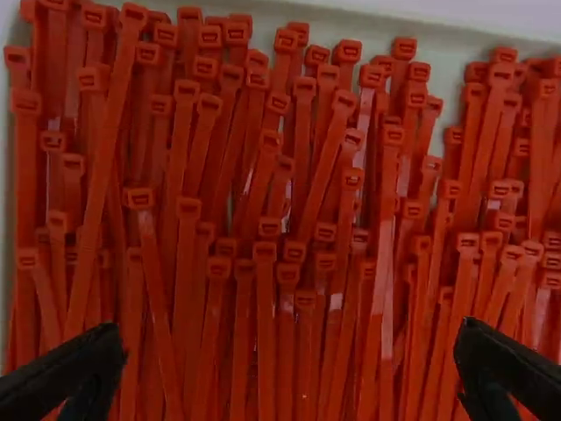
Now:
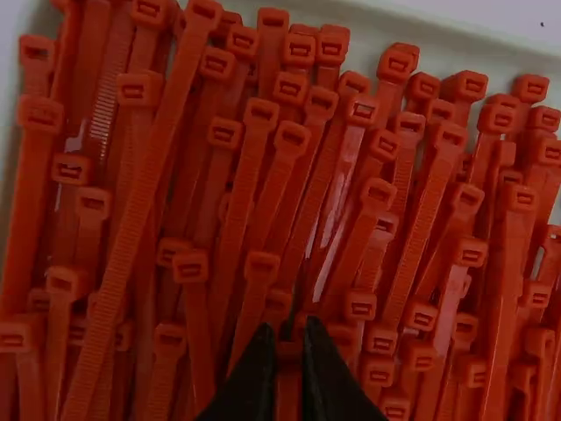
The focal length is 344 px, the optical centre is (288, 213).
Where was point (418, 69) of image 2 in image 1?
[310, 42]
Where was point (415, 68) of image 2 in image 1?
[306, 42]
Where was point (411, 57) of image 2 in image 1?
[296, 34]
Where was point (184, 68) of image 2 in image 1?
[125, 60]
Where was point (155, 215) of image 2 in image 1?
[117, 169]
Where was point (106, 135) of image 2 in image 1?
[76, 113]
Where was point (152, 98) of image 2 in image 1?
[103, 84]
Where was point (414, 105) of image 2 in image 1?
[311, 70]
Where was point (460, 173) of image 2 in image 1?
[350, 120]
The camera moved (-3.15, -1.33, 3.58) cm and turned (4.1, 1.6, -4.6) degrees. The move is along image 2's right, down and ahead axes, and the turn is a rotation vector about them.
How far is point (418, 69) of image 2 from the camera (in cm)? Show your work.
In image 1: (310, 42)
Lens distortion: small
With the camera's turn undone = (310, 42) rotated by (-4.1, -1.6, 4.6) degrees = (312, 74)
Disparity in x = 312 − 418 = -106 px
Pixels from centre = 312 − 288 = 24 px
Depth = (focal length × move right − pixels from centre × move ahead) ÷ disparity = (344 × (-3.15) − 24 × 3.58) ÷ (-106) = (-1083.6 − 85.92) ÷ (-106) = -1169.52 ÷ (-106) = 11.0 cm
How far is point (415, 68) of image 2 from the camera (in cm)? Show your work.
In image 1: (306, 42)
Lens distortion: small
With the camera's turn undone = (306, 42) rotated by (-4.1, -1.6, 4.6) degrees = (308, 73)
Disparity in x = 308 − 415 = -107 px
Pixels from centre = 308 − 288 = 20 px
Depth = (focal length × move right − pixels from centre × move ahead) ÷ disparity = (344 × (-3.15) − 20 × 3.58) ÷ (-107) = (-1083.6 − 71.6) ÷ (-107) = -1155.2 ÷ (-107) = 10.8 cm
